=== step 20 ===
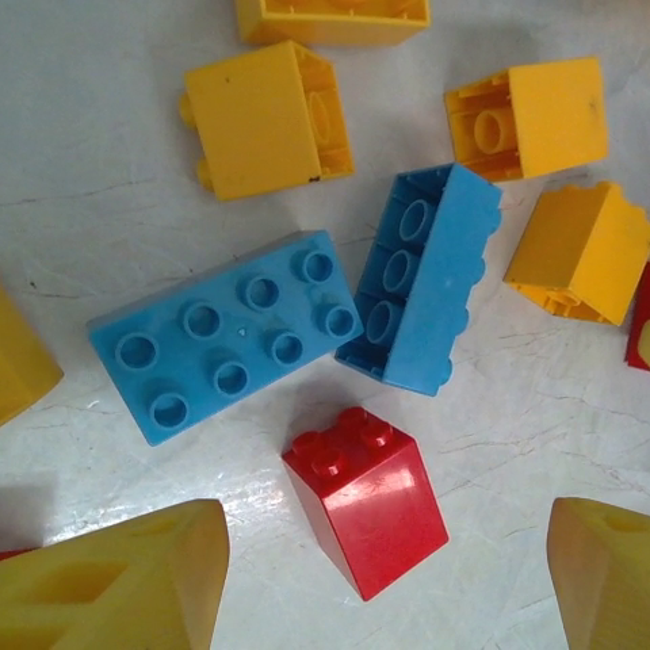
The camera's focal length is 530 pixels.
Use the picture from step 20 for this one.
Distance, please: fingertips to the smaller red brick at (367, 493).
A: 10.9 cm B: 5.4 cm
B: 5.4 cm
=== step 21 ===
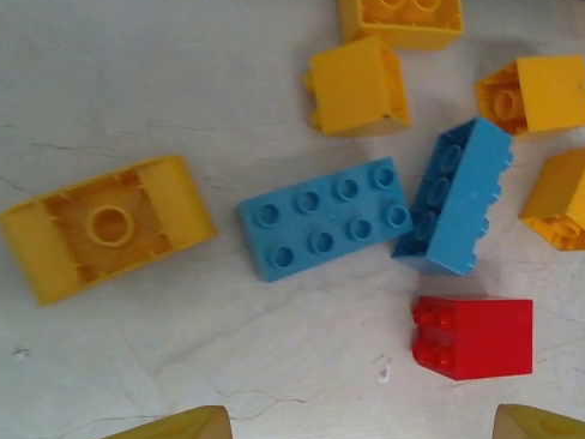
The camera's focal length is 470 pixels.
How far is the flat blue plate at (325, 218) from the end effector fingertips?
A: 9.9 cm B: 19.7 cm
A: 9.9 cm
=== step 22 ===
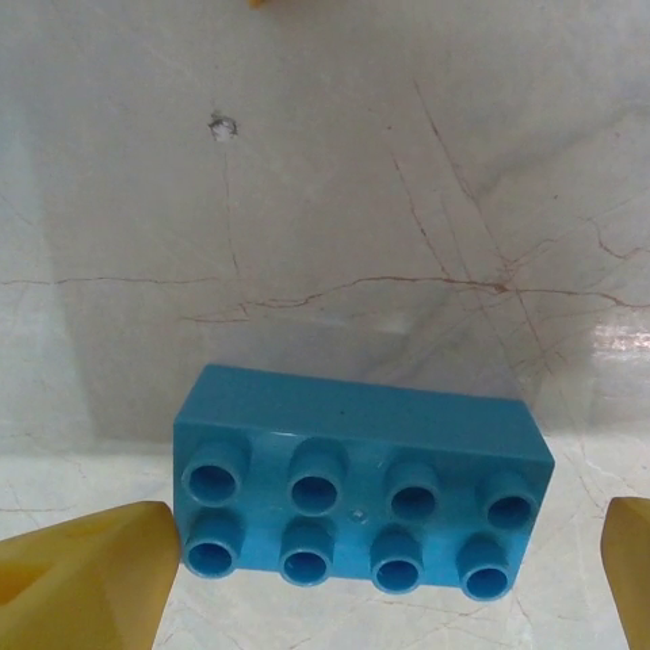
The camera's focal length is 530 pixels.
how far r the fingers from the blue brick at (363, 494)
0.8 cm
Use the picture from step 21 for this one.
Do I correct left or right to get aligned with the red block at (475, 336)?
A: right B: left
A: right
